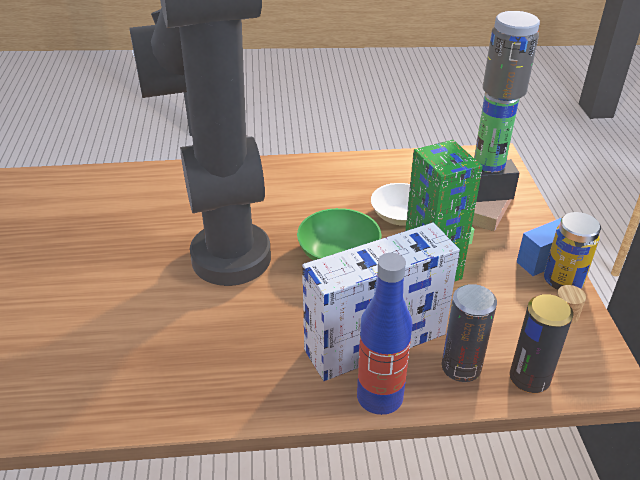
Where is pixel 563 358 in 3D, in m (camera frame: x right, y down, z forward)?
(0.331, 0.161, 0.939)

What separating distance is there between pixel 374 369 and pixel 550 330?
212mm

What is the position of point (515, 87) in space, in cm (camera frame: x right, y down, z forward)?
(29.0, -22.7, 102.6)

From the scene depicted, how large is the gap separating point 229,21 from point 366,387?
0.459 metres

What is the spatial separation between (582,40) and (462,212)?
3320 mm

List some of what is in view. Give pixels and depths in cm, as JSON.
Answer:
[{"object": "can", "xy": [540, 342], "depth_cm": 83.0}]

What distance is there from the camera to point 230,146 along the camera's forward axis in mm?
905

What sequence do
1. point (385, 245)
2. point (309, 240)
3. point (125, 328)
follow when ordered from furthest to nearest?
point (309, 240) > point (125, 328) > point (385, 245)

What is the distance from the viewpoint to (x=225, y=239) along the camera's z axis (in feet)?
3.343

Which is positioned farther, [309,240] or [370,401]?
[309,240]

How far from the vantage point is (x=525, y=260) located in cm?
106.8

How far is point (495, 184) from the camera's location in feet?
3.759

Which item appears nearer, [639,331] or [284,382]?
[284,382]

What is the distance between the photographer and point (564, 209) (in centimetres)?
270.4

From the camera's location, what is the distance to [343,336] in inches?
34.23

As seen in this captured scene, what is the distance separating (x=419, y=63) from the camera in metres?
3.691

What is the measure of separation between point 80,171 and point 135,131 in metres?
1.948

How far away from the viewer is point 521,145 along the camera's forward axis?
10.050 feet
